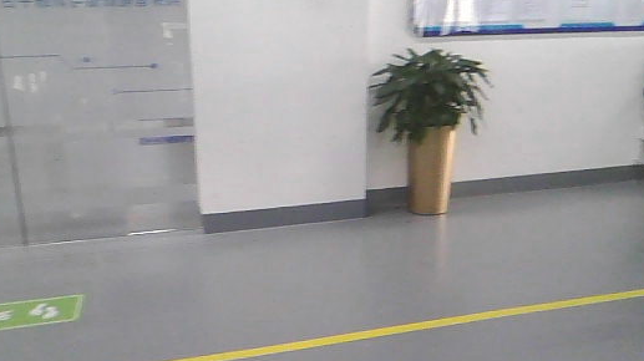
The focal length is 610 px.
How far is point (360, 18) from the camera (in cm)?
327.6
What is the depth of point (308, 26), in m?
3.21
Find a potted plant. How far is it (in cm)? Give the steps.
Position in the image: (426, 91)
Opposite edges: (408, 186), (436, 50)
Size in pixels = sqrt((436 - 408)**2 + (186 - 50)**2) = 139 px
True size ~ 77.2 cm
Depth = focal length * true size / size in pixels = 610 * 77.2 / 139 = 338.8 cm
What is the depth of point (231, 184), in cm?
331.7
